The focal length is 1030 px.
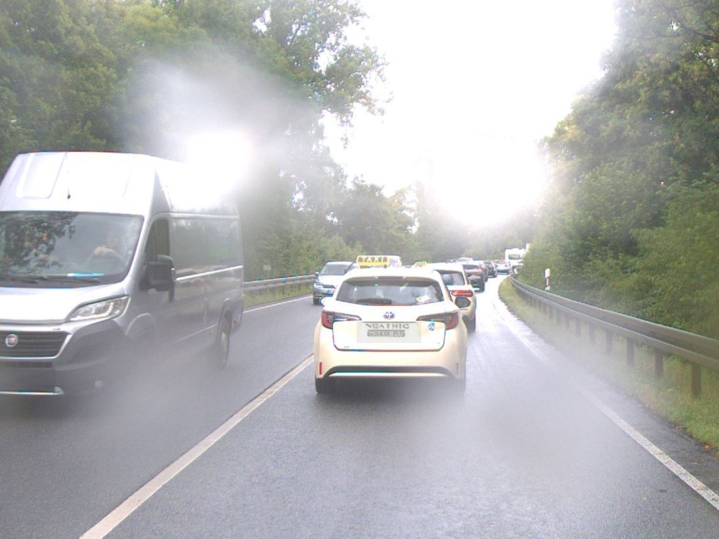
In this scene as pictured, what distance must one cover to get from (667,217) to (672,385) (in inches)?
542

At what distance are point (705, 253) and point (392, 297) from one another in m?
9.20

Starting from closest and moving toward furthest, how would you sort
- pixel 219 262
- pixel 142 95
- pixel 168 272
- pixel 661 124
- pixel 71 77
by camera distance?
1. pixel 168 272
2. pixel 219 262
3. pixel 71 77
4. pixel 661 124
5. pixel 142 95

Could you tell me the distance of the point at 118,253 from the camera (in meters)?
12.4

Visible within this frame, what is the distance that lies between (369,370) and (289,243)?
51.6 metres

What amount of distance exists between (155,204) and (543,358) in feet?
23.6

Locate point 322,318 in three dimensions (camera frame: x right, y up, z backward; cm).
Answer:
(-42, -53, -1180)

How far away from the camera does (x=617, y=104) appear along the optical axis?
101 ft

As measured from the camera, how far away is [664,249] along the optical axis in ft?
67.7

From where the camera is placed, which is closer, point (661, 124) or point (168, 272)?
point (168, 272)

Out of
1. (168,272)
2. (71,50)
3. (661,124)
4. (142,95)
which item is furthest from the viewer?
(142,95)

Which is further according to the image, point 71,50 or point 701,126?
point 701,126

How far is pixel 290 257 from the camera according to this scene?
59.7m

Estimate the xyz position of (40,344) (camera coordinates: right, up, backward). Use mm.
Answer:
(-3315, -747, -11067)

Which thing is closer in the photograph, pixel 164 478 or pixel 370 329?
pixel 164 478

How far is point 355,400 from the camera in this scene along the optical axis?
11500 millimetres

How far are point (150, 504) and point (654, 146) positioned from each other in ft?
74.5

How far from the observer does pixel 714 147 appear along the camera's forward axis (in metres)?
28.7

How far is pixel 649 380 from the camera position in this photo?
12.7 metres

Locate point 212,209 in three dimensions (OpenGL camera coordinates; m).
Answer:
(-1.99, 0.78, -14.22)

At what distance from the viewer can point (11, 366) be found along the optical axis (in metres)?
11.0

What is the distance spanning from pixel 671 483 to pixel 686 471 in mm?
462

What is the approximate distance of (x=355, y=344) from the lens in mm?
11097
